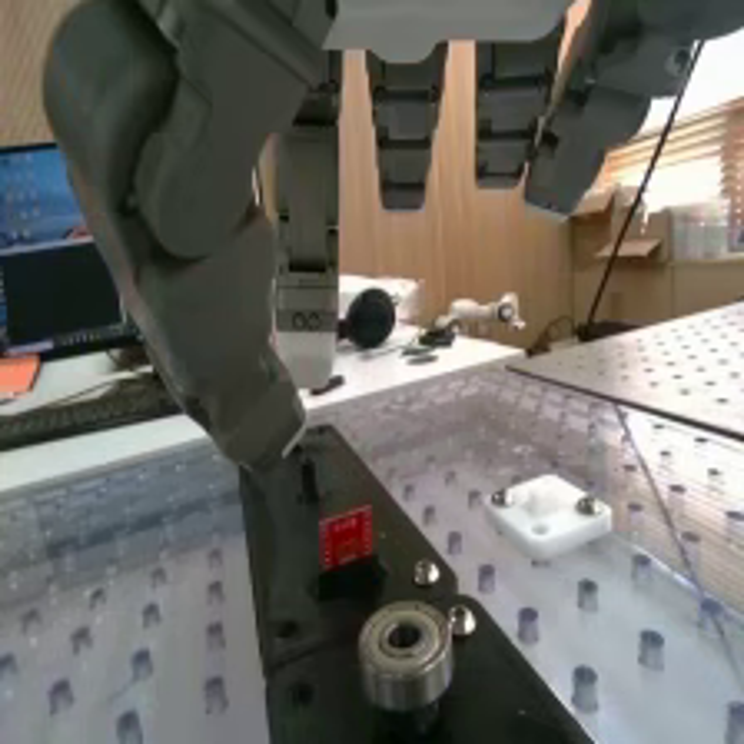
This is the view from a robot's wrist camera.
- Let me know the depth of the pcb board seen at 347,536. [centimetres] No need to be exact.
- 16 cm
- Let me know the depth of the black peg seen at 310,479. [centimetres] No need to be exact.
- 23 cm
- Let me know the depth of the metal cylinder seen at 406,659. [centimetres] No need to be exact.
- 11 cm
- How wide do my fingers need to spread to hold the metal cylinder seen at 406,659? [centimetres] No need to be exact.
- 2 cm
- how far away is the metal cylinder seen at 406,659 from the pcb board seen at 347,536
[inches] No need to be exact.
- 2 in
